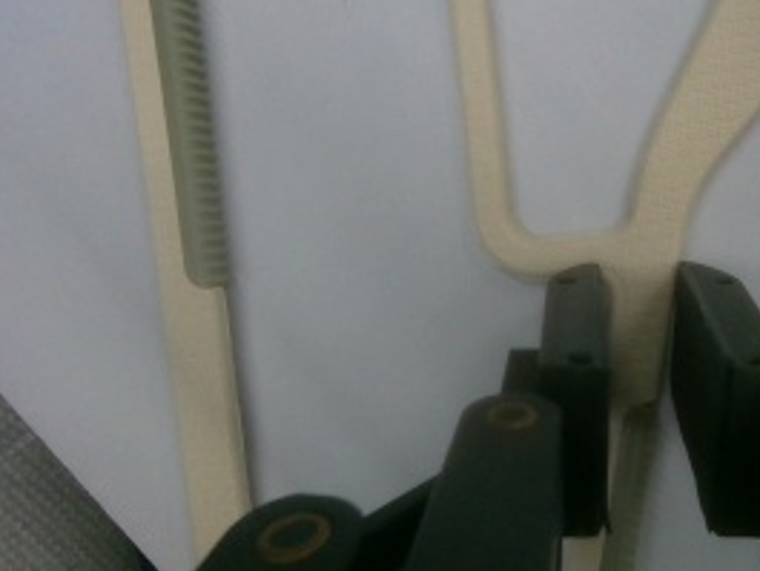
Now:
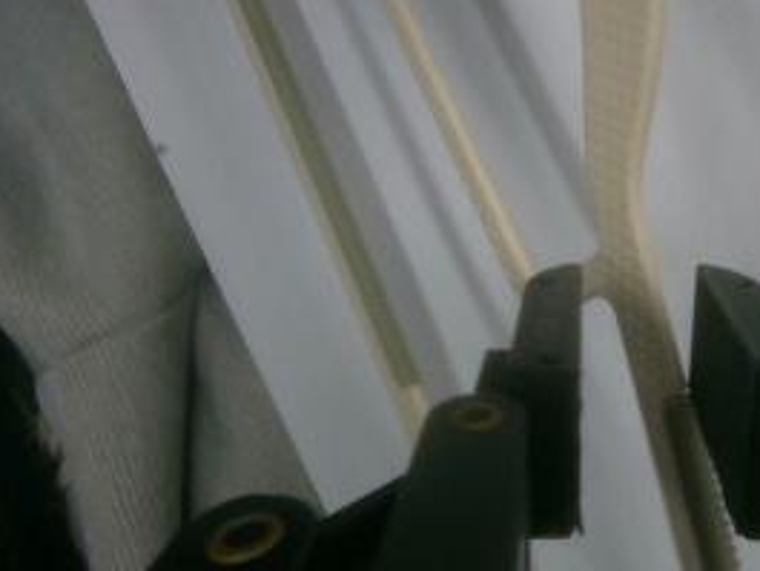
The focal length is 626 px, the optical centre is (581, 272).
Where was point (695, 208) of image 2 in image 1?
[721, 193]
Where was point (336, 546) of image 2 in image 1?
on the gripper
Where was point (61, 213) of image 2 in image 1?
out of view
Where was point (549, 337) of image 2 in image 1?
on the gripper
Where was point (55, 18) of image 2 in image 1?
out of view
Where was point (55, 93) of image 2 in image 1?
out of view
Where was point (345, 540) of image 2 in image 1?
on the gripper
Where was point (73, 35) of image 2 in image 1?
out of view
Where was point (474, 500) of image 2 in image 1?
on the gripper
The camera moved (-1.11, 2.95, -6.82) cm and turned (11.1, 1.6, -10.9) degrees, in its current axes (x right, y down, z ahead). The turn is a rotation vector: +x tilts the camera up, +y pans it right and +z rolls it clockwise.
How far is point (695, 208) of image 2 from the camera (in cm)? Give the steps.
Same point in image 1: (721, 193)
Lens distortion: small
Without the rotation = (721, 193) rotated by (-11.1, -1.6, 10.9) degrees = (703, 340)
Disparity in y = 340 - 208 = 132 px
Pixels from centre = 340 - 272 = 68 px
Depth = (focal length · move down - pixels from centre · move ahead) / disparity = (626 · 2.95 - 68 · (-6.82)) / 132 = (1846.7 - (-463.76)) / 132 = 2310.46 / 132 = 17.5 cm
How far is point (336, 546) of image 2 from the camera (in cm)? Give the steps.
Same point in image 1: it moves with the camera, so can't triangulate
Depth ≈ 5.6 cm
